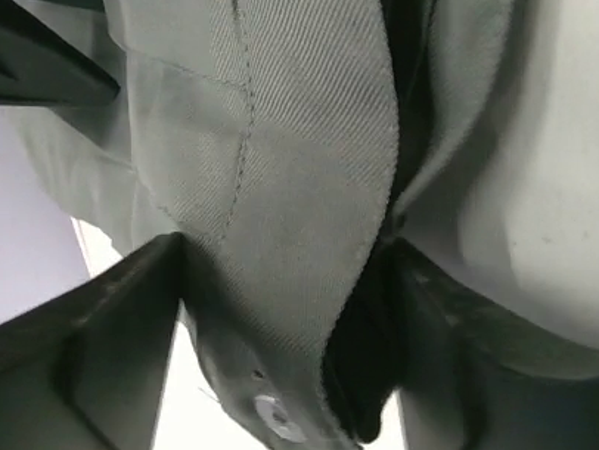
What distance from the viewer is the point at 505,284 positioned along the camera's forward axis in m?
0.128

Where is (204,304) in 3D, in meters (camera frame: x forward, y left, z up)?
(0.146, 0.024, -0.020)

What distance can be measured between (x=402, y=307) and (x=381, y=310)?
0.049 feet

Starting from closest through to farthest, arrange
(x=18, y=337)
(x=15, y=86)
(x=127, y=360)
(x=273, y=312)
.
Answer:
(x=18, y=337), (x=127, y=360), (x=273, y=312), (x=15, y=86)

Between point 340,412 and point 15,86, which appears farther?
point 15,86

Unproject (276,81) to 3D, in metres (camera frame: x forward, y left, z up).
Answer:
(0.122, 0.005, 0.031)

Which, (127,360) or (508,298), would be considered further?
(508,298)

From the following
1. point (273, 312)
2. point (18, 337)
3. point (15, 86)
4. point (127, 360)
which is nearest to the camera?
point (18, 337)

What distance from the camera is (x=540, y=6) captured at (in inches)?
3.94

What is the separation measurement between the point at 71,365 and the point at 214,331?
0.223ft

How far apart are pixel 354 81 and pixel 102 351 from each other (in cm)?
6.5

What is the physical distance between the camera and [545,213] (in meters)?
0.113

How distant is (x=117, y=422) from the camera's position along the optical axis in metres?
0.101

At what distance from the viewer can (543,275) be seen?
118 millimetres

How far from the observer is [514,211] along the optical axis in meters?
0.120

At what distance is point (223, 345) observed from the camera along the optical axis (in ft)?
0.482

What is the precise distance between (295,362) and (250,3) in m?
0.077

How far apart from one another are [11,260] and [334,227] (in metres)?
0.556

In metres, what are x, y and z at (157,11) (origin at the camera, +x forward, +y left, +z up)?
(0.159, 0.040, 0.060)

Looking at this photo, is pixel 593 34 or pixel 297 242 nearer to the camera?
pixel 593 34

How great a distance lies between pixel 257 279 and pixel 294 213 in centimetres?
1.9

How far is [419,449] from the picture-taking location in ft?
0.362

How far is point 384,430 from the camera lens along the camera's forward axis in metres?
0.192
